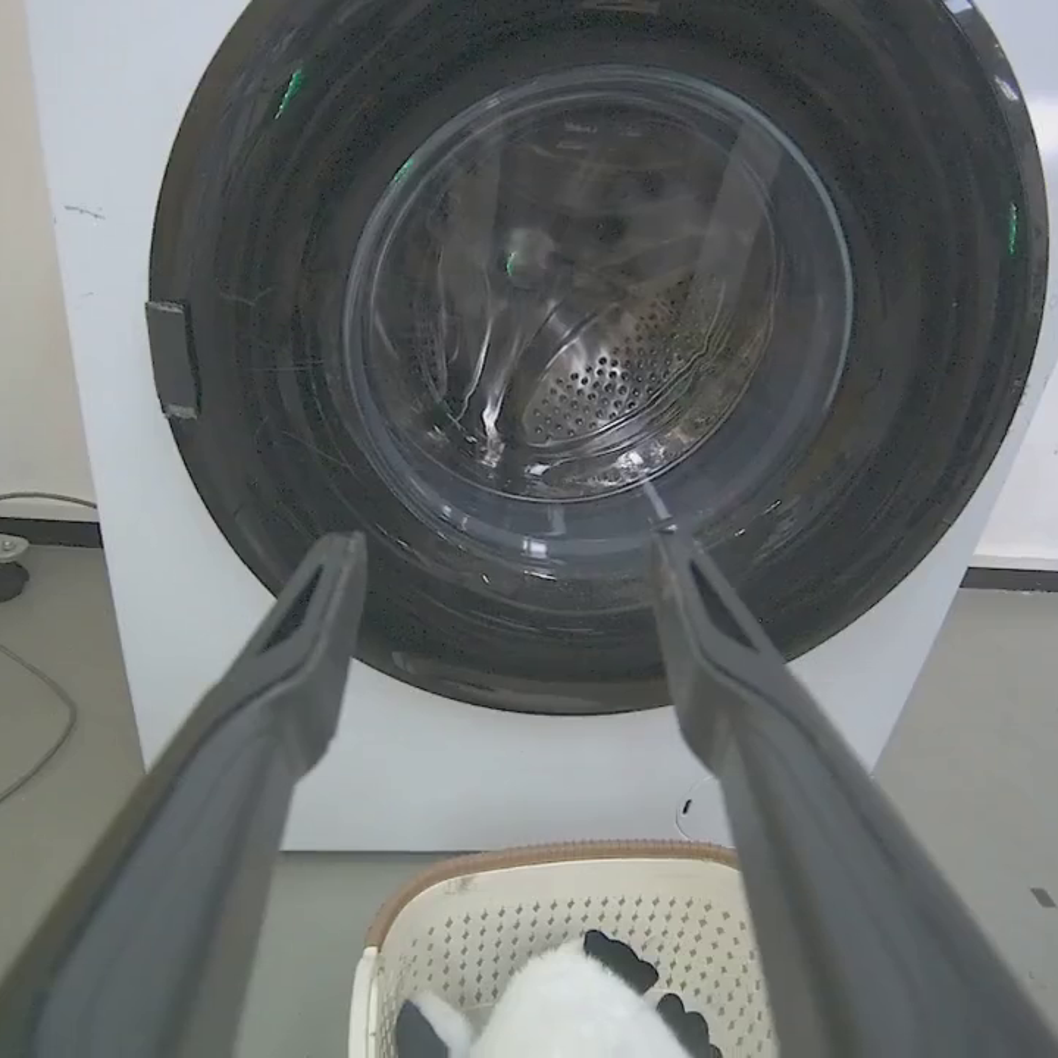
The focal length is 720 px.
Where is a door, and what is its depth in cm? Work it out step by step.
Pixel: (911, 294)
Edges: (153, 357), (1030, 357)
Size in the image = 1030 - 153 = 877 px
Real size ≈ 48.4 cm
Distance from the camera = focal length · real size / size in the image = 720 · 48.4 / 877 = 39.7 cm
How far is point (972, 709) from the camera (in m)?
0.919
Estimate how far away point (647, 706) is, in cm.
52.3
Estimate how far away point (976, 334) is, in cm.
40.1
